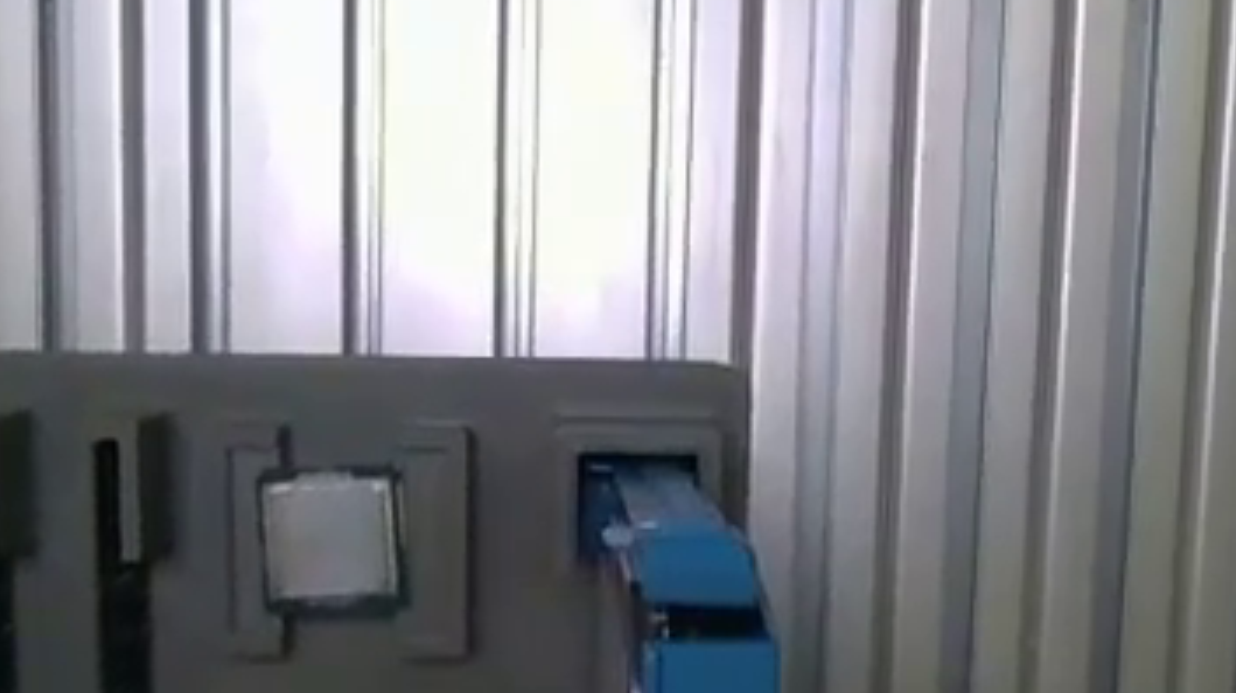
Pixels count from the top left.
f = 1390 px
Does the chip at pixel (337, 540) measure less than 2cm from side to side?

No.

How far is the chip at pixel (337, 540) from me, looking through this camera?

0.345m.

